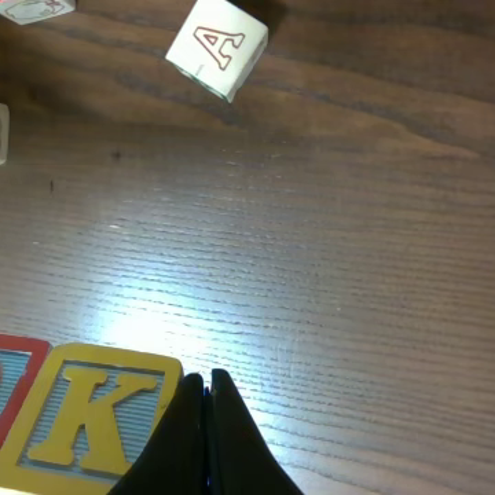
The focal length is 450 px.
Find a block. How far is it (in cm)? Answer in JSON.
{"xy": [220, 41], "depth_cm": 17.2}
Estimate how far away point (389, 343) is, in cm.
21.6
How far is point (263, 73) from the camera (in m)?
0.199
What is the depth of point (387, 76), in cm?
19.2
